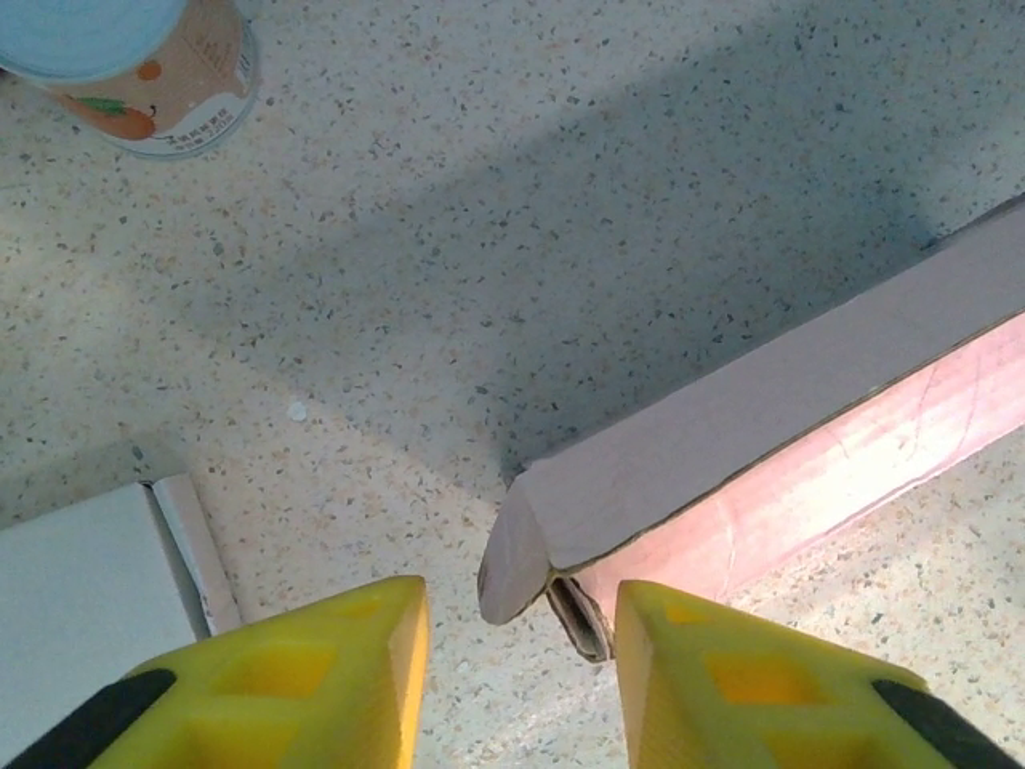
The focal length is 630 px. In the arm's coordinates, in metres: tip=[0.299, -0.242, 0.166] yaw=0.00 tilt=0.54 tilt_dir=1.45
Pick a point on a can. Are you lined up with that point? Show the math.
Can: pixel (157, 72)
Going straight down, the gripper lands at: (493, 496)
Gap right in the picture ~ -0.109 m
Gap up in the picture ~ 0.139 m
Picture right, in the arm's axes = (cos(yaw), sin(yaw)) = (cos(0.00), sin(0.00)) = (1.000, 0.000)
Picture up, in the arm's axes = (-sin(yaw), cos(yaw)) = (0.000, 1.000)
Move = gap right * picture right + gap up * picture up = -0.109 * (1.000, 0.000) + 0.139 * (0.000, 1.000) = (-0.109, 0.139) m
Target = tip + move = (0.299, -0.242) + (-0.109, 0.139) = (0.190, -0.103) m
Distance to move = sqrt((-0.109)**2 + 0.139**2) = 0.177 m
Lined up (within 0.02 m)? 0.177 >= 0.02, so no
